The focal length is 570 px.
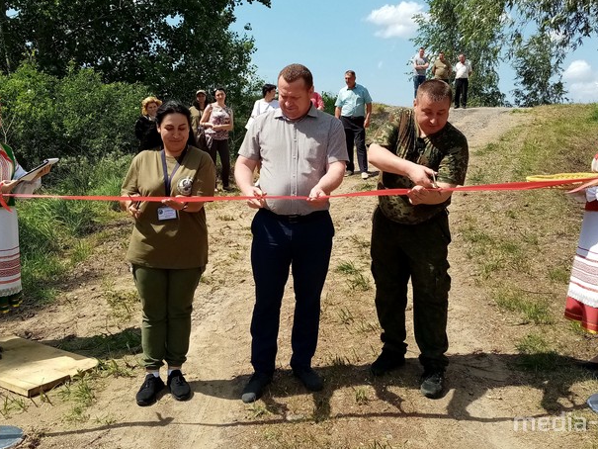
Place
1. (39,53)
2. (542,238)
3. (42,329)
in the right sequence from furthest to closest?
(39,53), (542,238), (42,329)

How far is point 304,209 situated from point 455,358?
73.4 inches

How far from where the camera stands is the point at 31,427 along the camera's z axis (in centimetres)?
365

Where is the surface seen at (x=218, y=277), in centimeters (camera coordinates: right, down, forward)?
(-90, 60, 648)

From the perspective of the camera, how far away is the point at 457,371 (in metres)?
4.15

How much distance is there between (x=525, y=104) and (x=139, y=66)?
27446 mm

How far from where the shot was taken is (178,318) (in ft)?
12.5

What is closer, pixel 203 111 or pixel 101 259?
pixel 101 259

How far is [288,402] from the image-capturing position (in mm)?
3764

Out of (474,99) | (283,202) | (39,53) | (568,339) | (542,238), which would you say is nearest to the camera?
(283,202)

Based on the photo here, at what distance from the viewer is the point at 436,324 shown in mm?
3743

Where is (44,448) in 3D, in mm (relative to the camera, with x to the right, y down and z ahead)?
(-1514, 1335, 3431)

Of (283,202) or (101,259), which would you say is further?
(101,259)

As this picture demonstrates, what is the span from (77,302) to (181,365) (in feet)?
8.25

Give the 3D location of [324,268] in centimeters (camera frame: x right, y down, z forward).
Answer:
(16, 28, 362)

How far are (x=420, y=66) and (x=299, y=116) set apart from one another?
45.6ft

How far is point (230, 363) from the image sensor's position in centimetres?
443

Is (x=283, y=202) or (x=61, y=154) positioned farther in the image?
(x=61, y=154)

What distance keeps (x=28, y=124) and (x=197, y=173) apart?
862 centimetres

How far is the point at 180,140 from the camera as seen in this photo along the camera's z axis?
11.9 feet

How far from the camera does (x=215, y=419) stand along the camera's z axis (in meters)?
3.63

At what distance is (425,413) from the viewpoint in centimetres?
359

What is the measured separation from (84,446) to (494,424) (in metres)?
2.48
